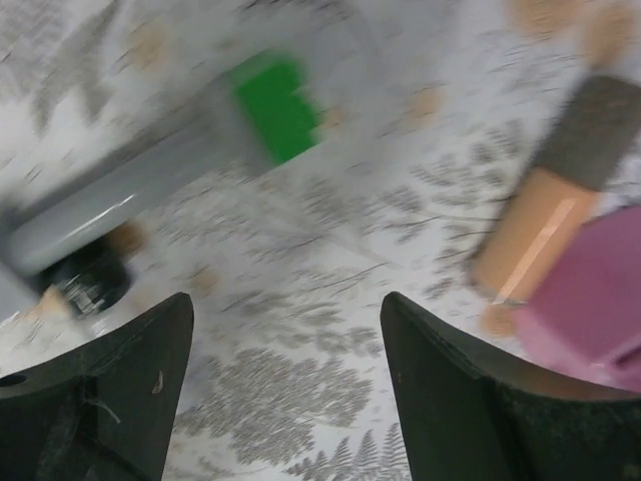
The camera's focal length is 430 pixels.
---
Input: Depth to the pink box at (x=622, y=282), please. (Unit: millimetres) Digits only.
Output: 232
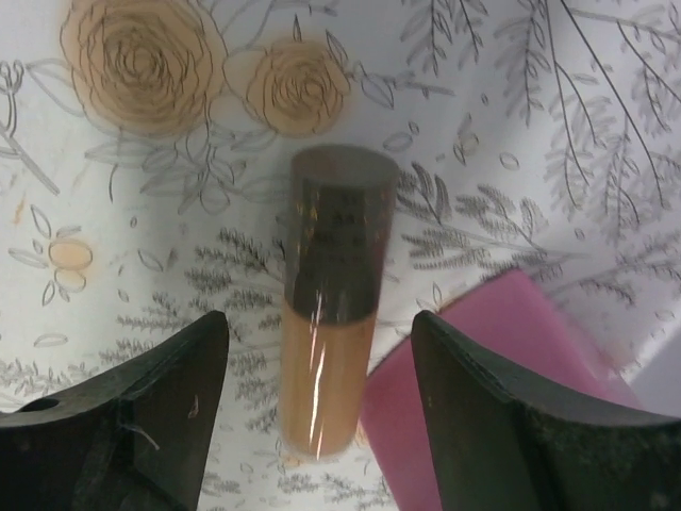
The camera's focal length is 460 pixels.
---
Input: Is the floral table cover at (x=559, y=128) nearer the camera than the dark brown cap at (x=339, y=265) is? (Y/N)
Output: N
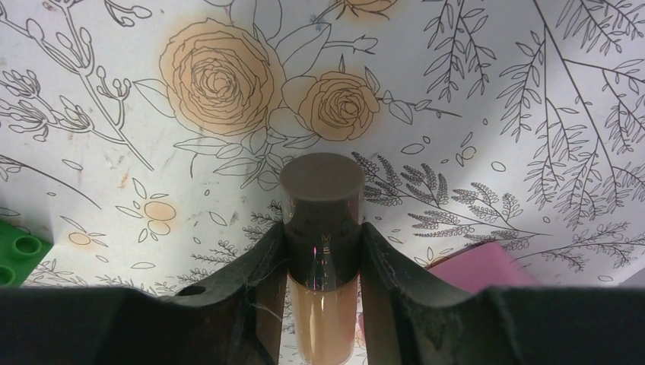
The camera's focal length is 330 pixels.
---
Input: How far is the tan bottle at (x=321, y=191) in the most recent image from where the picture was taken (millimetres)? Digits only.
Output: 107
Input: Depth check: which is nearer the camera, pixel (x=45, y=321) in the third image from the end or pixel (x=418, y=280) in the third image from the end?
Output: pixel (x=45, y=321) in the third image from the end
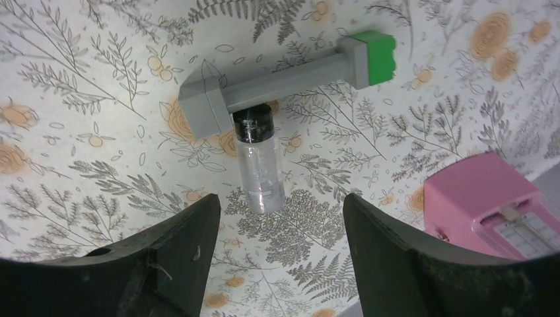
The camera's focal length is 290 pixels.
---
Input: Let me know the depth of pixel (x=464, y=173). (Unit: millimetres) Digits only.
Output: 316
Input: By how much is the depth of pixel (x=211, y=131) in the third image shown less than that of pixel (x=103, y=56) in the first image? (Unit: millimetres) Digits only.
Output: 33
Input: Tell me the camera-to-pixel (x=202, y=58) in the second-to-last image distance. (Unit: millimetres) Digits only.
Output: 104
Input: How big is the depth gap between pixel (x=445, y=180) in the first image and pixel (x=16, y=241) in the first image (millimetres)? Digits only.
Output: 62
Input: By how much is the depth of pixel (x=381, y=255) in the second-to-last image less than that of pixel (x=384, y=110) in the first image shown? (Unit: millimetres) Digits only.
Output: 92
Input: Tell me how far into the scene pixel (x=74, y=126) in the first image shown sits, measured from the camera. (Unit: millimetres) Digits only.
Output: 160
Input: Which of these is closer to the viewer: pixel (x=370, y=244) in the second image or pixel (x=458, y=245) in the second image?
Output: pixel (x=370, y=244) in the second image
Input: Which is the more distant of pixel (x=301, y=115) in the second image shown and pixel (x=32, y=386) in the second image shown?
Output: pixel (x=32, y=386) in the second image shown
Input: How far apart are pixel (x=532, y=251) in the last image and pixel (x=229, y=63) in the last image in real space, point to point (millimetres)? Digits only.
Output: 312
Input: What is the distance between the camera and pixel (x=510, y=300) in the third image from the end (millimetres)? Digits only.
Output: 171
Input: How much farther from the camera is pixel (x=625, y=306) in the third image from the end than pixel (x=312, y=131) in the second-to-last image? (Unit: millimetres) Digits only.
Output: 82
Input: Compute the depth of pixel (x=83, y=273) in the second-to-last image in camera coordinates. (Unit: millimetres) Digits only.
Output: 161
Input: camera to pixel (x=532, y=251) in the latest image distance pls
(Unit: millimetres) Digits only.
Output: 258
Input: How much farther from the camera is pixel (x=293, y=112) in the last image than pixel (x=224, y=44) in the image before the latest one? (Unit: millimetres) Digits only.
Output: 142
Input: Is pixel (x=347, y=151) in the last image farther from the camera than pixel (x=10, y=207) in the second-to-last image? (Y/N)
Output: Y
